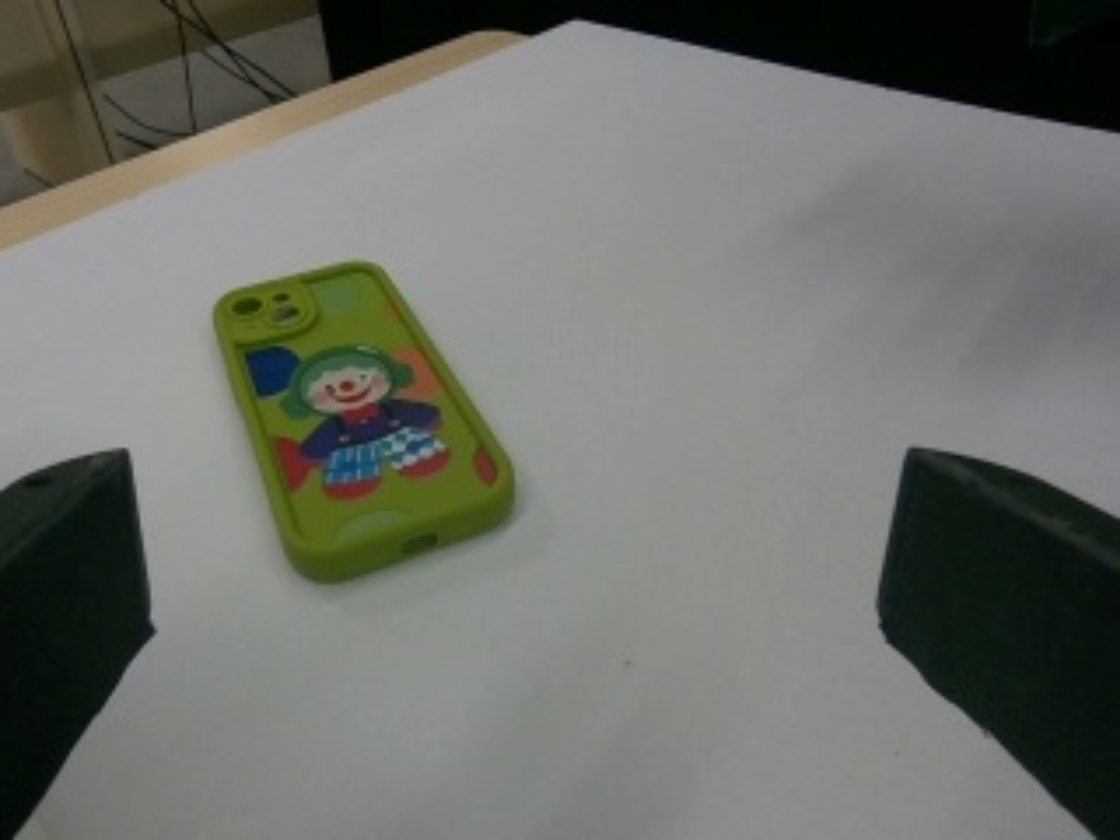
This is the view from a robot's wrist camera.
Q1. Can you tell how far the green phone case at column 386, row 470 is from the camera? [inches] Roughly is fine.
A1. The green phone case at column 386, row 470 lies at roughly 10 in from the camera.

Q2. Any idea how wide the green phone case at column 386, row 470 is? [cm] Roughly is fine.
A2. Width-wise, the green phone case at column 386, row 470 comes in at 8 cm.

